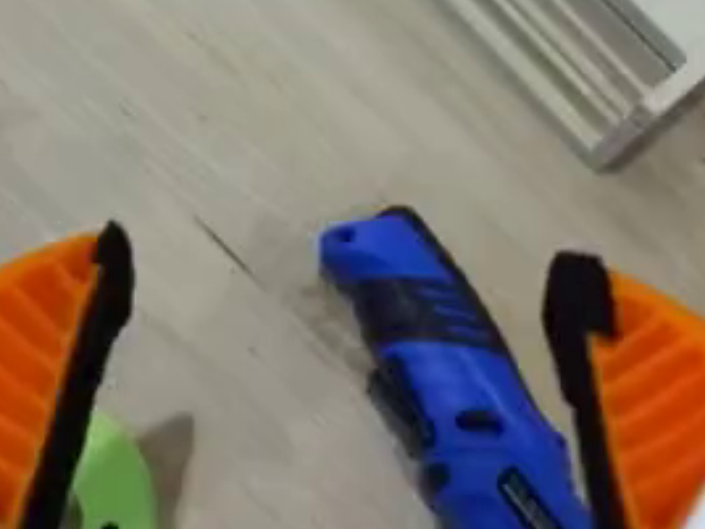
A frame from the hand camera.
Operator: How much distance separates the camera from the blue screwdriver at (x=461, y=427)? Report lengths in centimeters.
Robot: 34.8 centimeters
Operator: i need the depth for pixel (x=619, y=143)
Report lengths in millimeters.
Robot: 413 millimeters
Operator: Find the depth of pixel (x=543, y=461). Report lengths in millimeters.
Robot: 346 millimeters
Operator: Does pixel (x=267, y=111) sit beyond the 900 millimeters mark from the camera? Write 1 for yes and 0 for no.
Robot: 0
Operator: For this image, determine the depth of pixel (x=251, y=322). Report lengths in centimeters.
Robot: 37.9 centimeters
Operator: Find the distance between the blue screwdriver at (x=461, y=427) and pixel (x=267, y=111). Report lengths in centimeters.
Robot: 15.8 centimeters
